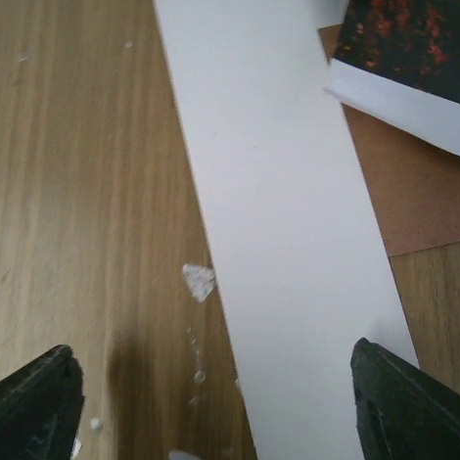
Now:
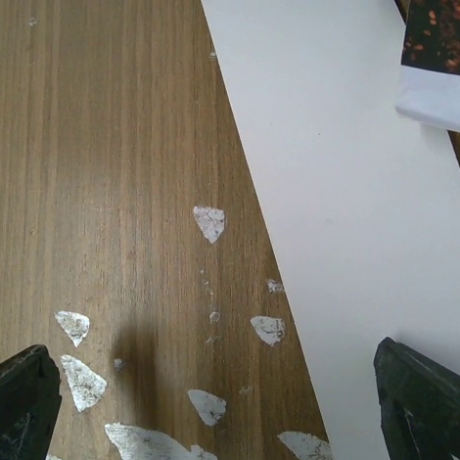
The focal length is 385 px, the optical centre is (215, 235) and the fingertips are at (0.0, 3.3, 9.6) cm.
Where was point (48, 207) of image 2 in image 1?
[26, 252]
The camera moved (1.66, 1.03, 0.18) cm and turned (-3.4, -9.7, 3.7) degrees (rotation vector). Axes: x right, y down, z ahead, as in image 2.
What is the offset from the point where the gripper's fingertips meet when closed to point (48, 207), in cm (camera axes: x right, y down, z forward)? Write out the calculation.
Same point in image 1: (26, 252)
Lens distortion: small
With the camera's turn undone = (26, 252) rotated by (3.4, 9.7, -3.7) degrees = (102, 238)
Disparity in x = 102 − 48 = 54 px
Pixels from centre = 102 − 215 = -113 px
Depth = (focal length × move right − pixels from centre × move ahead) / disparity = (385 × 1.66 − (-113) × 0.18) / 54 = (639.1 − (-20.34)) / 54 = 659.44 / 54 = 12.2 cm
Right of the camera = (x − centre x) × depth / focal length = (48 − 215) × 12.2 / 385 = -5.3 cm
Down from the camera = (y − centre y) × depth / focal length = (207 − 235) × 12.2 / 385 = -0.9 cm
From the fingertips = (right, down, depth) − fingertips = (-5.3, -0.9, 12.2) − (0.0, 3.3, 9.6) = (-5.3, -4.2, 2.6) cm
Between the fingers? no
